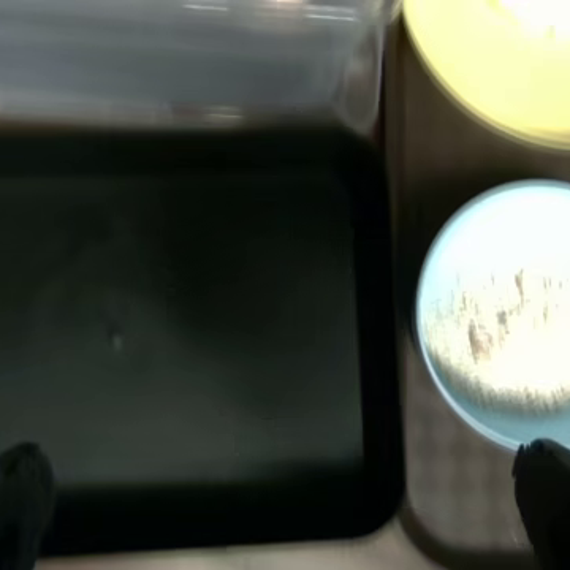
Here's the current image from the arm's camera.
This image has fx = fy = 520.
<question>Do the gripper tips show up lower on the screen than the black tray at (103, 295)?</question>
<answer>Yes.</answer>
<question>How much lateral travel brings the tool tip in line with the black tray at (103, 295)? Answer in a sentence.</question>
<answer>Laterally, the black tray at (103, 295) lies away from the gripper tips by 9.0 centimeters to the left.</answer>
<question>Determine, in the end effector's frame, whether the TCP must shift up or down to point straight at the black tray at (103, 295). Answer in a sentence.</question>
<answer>In gripper coordinates, the vertical direction toward the black tray at (103, 295) is down.</answer>
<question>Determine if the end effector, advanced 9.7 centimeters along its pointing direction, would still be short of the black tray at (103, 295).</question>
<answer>Yes</answer>
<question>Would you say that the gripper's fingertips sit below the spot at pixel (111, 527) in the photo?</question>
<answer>No.</answer>
